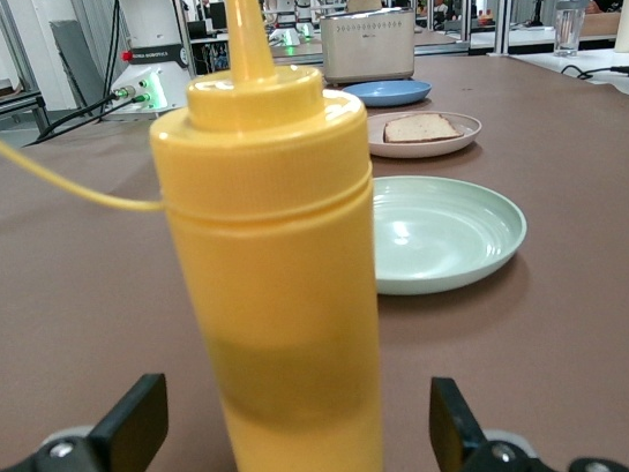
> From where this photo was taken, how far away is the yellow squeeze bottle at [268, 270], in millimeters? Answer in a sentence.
Seen from the camera, the yellow squeeze bottle at [268, 270] lies at a depth of 116 mm.
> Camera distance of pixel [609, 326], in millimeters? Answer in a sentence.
Relative to the camera, pixel [609, 326] sits at a depth of 269 mm.
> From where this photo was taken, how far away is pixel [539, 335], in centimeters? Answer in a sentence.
Along the camera's viewing axis, pixel [539, 335] is 26.9 cm out.
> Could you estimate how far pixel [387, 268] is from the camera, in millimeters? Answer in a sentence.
Pixel [387, 268] lies at roughly 346 mm from the camera.
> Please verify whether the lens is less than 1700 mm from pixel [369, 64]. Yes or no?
yes
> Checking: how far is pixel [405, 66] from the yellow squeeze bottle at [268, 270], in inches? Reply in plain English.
Straight-line distance, pixel [405, 66] to the yellow squeeze bottle at [268, 270]: 46.1 in.
